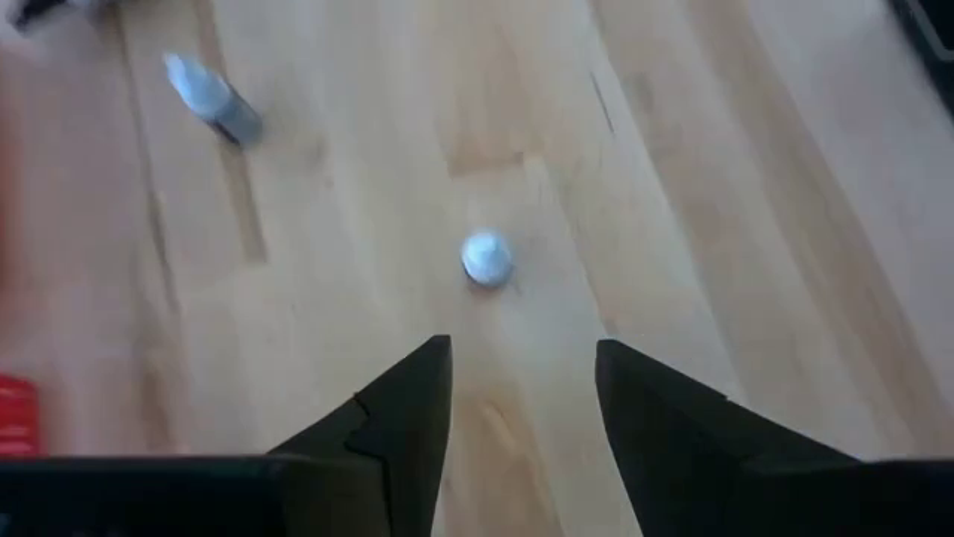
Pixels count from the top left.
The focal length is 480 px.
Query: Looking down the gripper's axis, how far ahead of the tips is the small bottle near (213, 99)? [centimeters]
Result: 10.7cm
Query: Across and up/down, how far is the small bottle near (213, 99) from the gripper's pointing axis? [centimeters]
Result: 11.8cm left, then 5.6cm up
